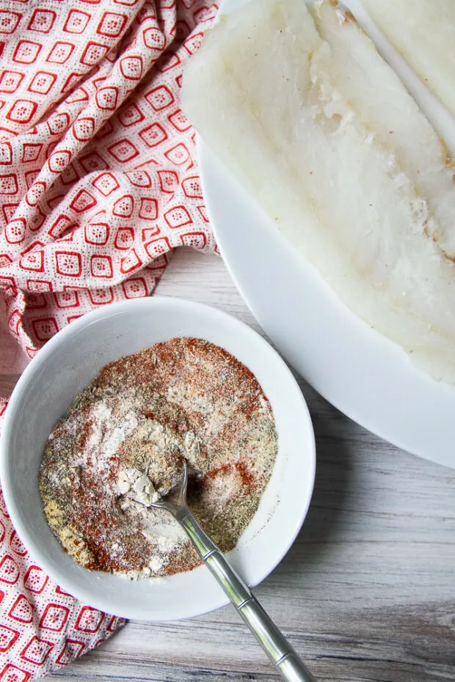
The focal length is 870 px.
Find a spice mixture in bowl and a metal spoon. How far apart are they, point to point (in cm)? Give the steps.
Spice mixture in bowl: pixel (154, 449), depth ≈ 36.2 cm
Metal spoon: pixel (235, 588), depth ≈ 34.5 cm
Offset across the image ≈ 6.3 cm
Depth offset = 36.2 − 34.5 = 1.7 cm
Straight-line distance = √(offset across the image² + depth offset²) = √(6.3² + 1.7²) = 6.5 cm
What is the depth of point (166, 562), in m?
0.366
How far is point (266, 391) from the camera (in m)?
0.372
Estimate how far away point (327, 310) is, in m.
0.376
